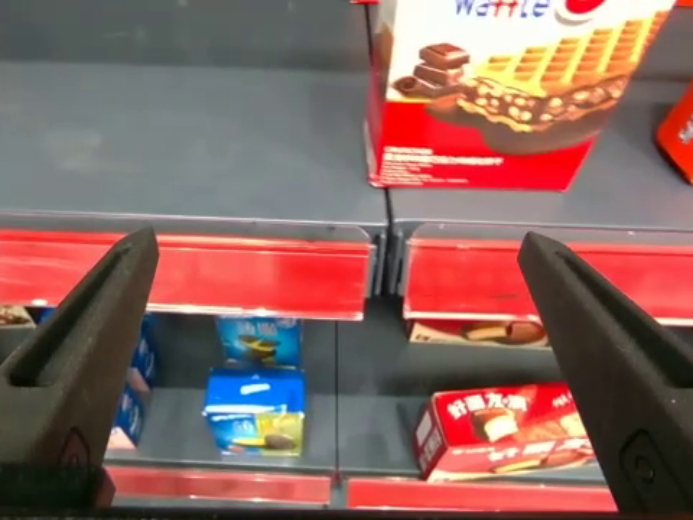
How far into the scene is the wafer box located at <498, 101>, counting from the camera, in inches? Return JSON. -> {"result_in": 7.7}
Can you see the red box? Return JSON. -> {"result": true}
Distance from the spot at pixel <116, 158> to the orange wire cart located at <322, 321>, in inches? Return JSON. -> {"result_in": null}
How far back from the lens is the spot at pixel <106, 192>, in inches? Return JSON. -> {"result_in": 8.8}
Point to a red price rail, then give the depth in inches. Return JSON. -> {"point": [238, 267], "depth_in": 8.6}
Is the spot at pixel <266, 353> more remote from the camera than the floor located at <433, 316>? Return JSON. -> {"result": null}
